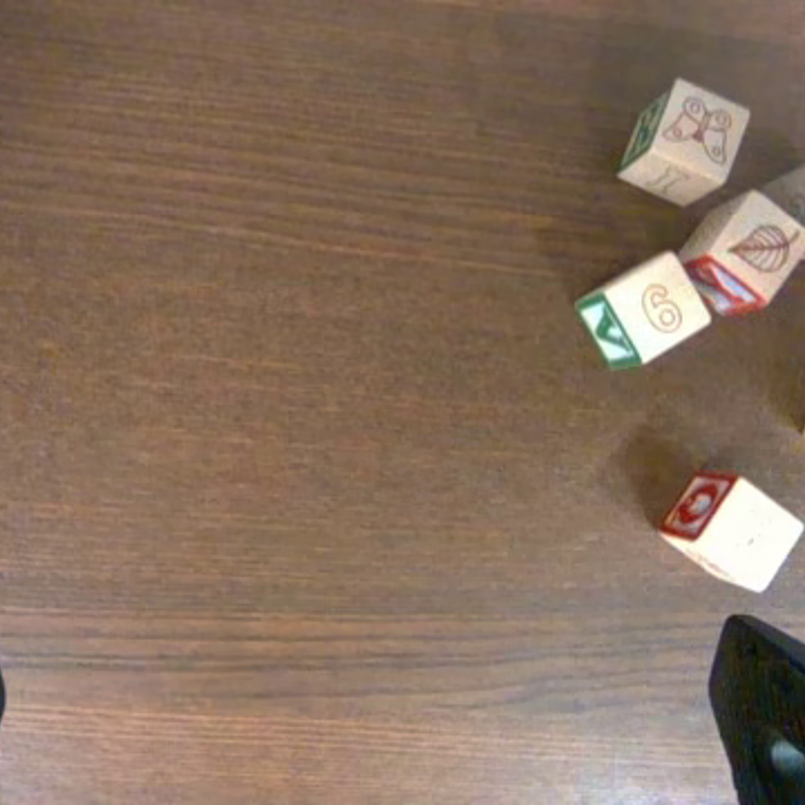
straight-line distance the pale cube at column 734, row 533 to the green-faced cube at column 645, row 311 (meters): 0.085
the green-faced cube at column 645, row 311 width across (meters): 0.039
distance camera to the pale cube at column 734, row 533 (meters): 0.256
